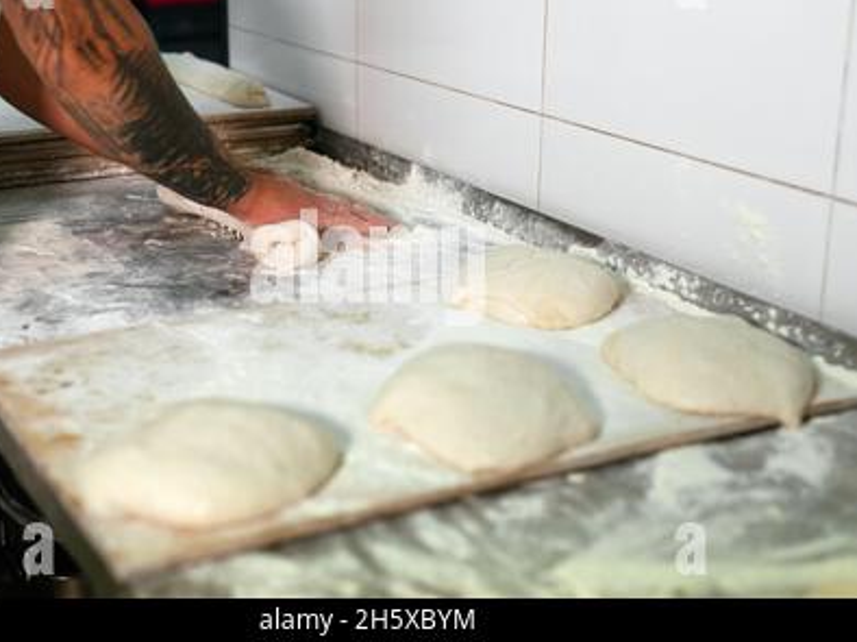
The actual length of the raw dough ball located at (x=207, y=466) is close to 0.22 meters.
From the viewpoint of this photo, the raw dough ball located at (x=207, y=466) is 1.54 meters away.
